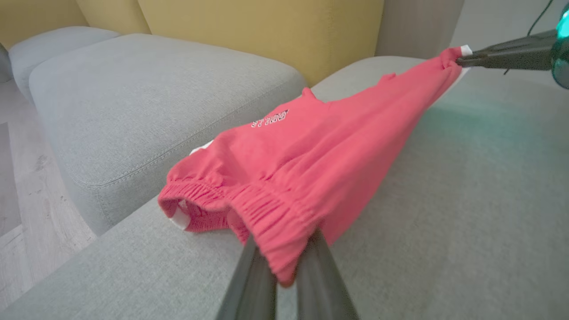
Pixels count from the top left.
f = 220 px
**Compute the depth of the spot at (465, 260) in camera coordinates. In m, please. Roughly is fine.**
0.15

**Quick check: how far is the spot at (124, 122) from the yellow backrest at pixel (248, 30), in m? Roughly is fine.**
0.48

**Can you measure the spot at (144, 258) to the spot at (320, 48), in m? Roughly is fine.**
0.59

**Who's farther from the camera here, the spot at (144, 258) or the yellow backrest at pixel (248, 30)?**
yellow backrest at pixel (248, 30)

**depth from camera for the spot at (494, 201)
In m, please. Roughly is fine.**
0.19

**Please compare the spot at (245, 67) and the spot at (124, 122) and say which is nearer to the camera.**
spot at (124, 122)

**What's the distance from my viewpoint to the spot at (320, 48), in m? Roughly is fine.**
0.56

